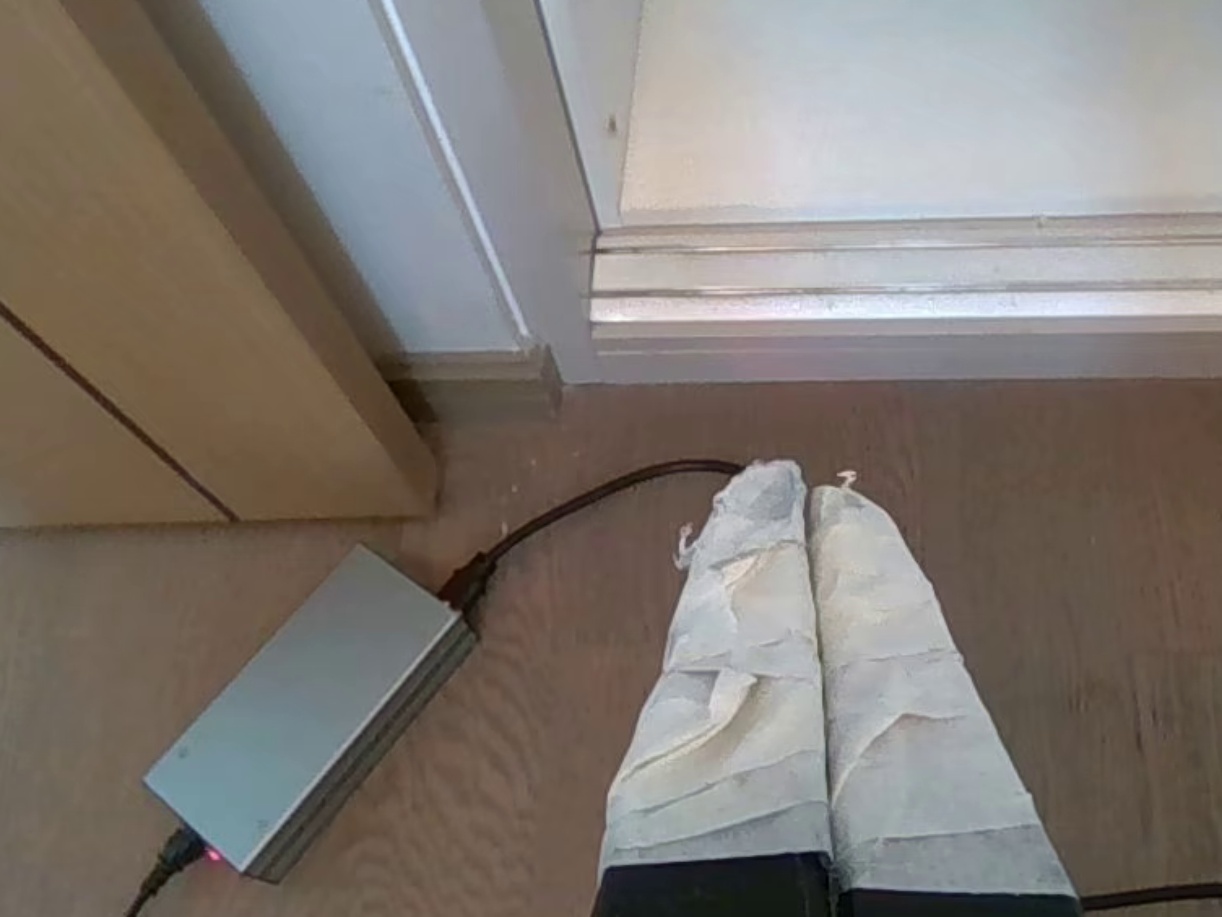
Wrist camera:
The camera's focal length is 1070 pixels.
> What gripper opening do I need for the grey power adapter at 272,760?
10.8 cm
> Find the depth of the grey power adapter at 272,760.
67.7 cm
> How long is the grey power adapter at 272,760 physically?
20.5 cm
